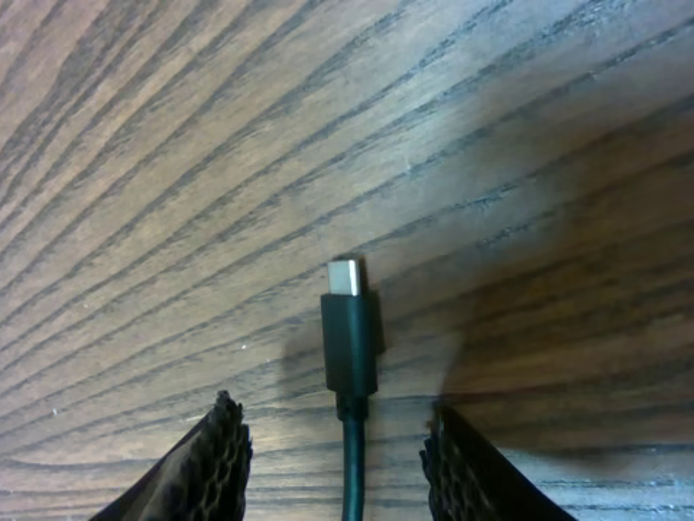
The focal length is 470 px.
The distance from the camera to the spot at pixel x=242, y=298 is 114 mm.
From the viewpoint of this photo, the table near x=61, y=172 is 130 mm away.
Of the spot at pixel x=96, y=429 and the spot at pixel x=210, y=431, the camera is closer to the spot at pixel x=210, y=431.
From the lens, the spot at pixel x=107, y=32 is about 111 mm away.
